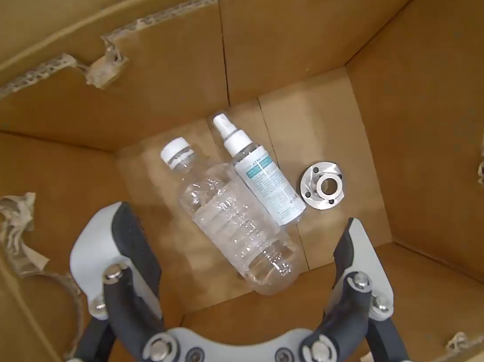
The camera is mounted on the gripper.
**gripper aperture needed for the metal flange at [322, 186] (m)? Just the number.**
0.049

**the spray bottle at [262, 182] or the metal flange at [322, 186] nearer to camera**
spray bottle

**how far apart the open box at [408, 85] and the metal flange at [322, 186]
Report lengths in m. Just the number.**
0.121

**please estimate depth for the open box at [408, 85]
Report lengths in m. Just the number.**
0.167

